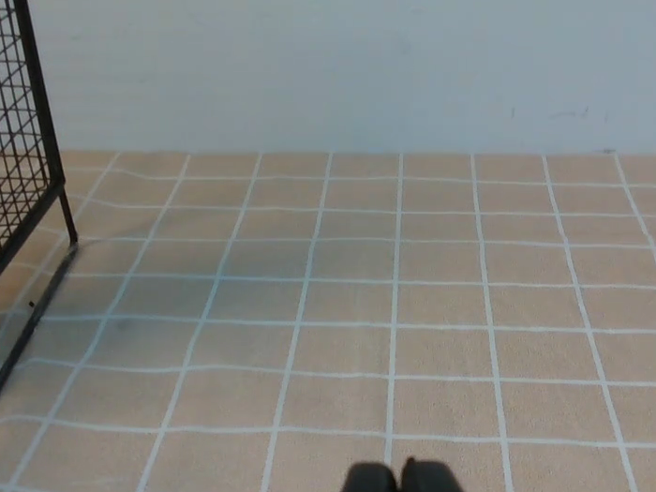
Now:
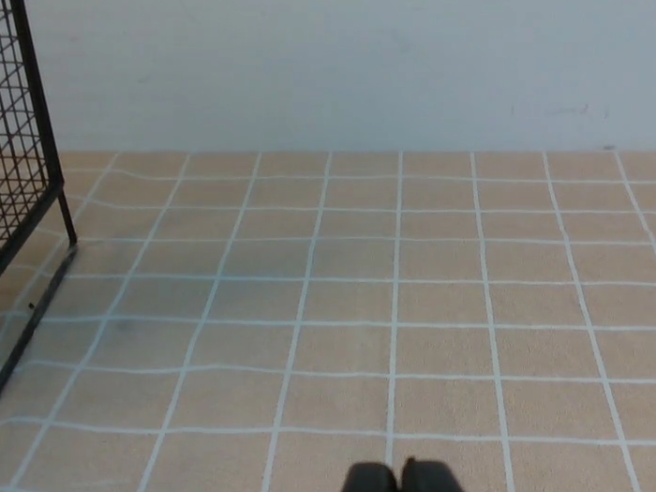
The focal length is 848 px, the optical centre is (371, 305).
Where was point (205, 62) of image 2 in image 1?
[207, 62]
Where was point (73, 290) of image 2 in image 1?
[73, 289]
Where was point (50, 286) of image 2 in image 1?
[50, 284]
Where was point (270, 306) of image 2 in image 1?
[270, 307]
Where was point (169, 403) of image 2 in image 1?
[168, 402]
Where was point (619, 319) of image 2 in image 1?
[618, 321]
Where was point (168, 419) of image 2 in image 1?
[167, 418]
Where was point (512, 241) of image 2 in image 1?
[511, 243]
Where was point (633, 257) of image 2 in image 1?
[632, 260]
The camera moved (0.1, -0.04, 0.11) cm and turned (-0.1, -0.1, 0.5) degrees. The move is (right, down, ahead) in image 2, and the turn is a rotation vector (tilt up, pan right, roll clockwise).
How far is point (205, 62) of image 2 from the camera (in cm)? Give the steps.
Same point in image 1: (207, 62)
Lens distortion: small
Without the rotation = (207, 62) rotated by (0.1, 0.1, -0.5) degrees = (206, 62)
Disparity in x = 206 - 205 = 1 px, too small to triangulate
Depth by eye ≈ 54.9 cm
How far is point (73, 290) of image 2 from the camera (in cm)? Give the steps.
Same point in image 1: (73, 289)
Lens distortion: small
Without the rotation = (73, 289) rotated by (0.1, 0.1, -0.5) degrees = (75, 290)
Disparity in x = 75 - 73 = 2 px, too small to triangulate
Depth by eye ≈ 45.2 cm
